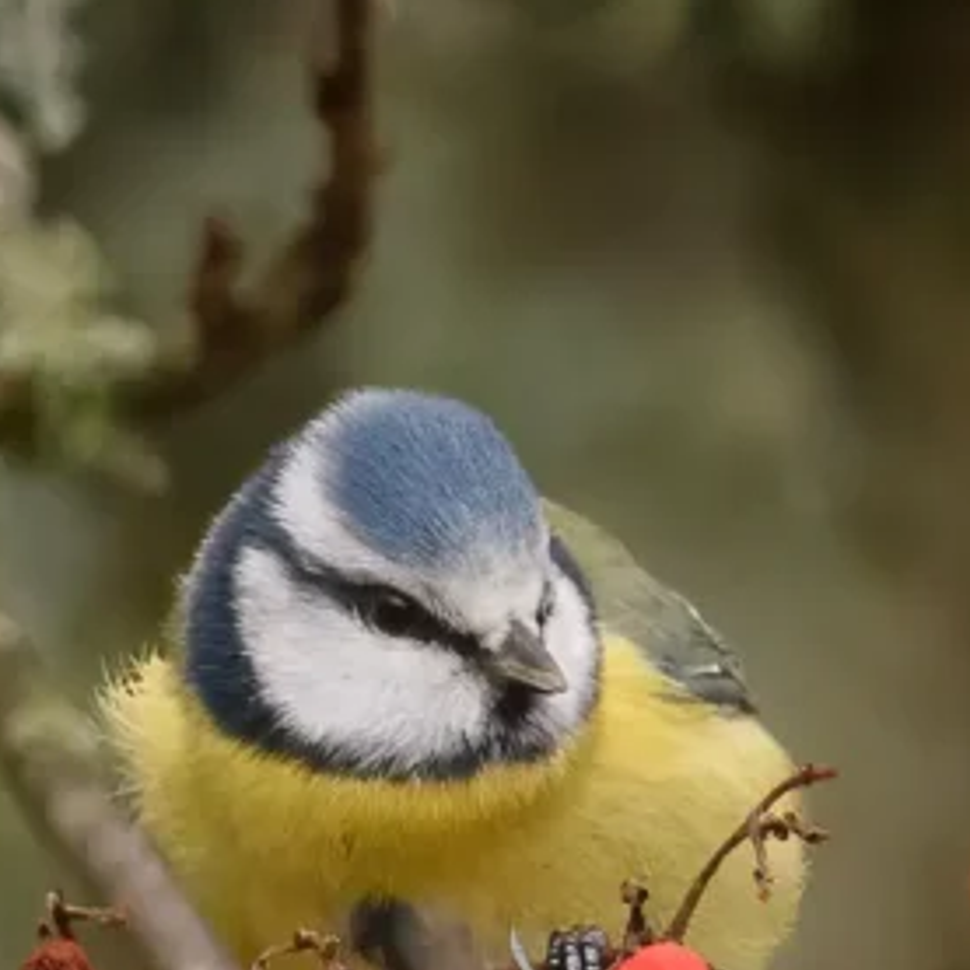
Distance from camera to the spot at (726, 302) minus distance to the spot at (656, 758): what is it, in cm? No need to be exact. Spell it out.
Nine centimetres

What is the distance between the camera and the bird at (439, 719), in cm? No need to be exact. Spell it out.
Thirty-four centimetres

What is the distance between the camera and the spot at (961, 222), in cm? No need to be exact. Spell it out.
Forty-one centimetres

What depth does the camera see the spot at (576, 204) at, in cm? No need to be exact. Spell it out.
Forty-four centimetres

